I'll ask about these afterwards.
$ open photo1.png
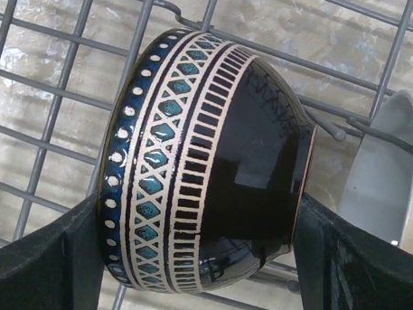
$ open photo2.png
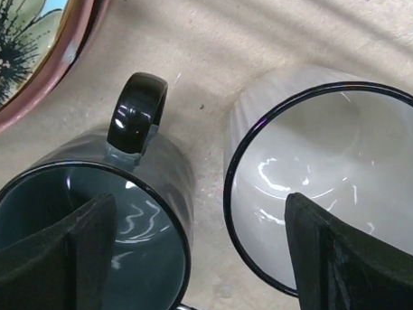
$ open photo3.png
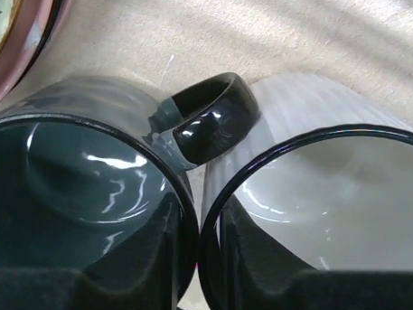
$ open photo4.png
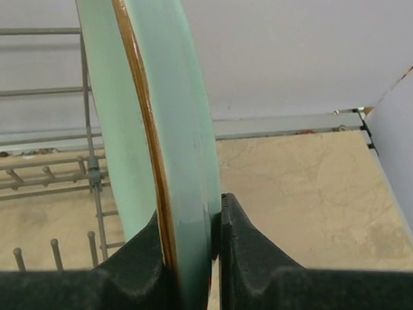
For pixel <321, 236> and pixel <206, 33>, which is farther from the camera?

Pixel <321, 236>

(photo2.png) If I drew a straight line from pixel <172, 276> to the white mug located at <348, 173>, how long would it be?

Approx. 128 mm

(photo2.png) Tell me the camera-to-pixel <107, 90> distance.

Approx. 232 mm

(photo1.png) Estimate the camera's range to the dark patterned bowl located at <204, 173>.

Approx. 116 mm

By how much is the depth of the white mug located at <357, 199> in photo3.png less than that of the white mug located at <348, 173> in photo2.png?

61 mm

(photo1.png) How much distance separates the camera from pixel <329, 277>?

Approx. 101 mm

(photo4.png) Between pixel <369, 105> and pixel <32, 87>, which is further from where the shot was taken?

Pixel <369, 105>

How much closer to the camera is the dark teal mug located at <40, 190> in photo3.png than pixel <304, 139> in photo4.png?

311 mm

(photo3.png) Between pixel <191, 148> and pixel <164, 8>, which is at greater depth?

Pixel <164, 8>

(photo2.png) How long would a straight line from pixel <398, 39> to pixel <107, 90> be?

Approx. 168 mm

